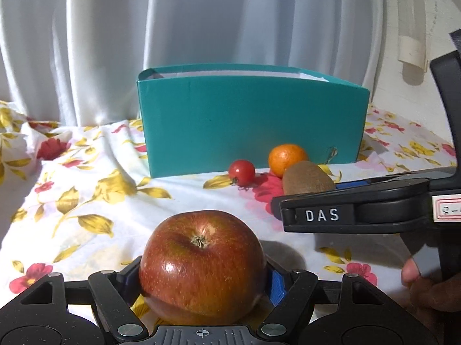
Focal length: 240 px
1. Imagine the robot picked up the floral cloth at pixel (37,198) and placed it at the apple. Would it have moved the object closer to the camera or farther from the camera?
Closer
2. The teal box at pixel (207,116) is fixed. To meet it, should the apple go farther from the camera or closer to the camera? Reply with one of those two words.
Farther
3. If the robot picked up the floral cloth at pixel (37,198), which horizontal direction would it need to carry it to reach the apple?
Right
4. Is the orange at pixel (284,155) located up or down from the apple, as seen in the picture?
Up
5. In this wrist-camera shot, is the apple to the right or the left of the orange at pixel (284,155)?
Left
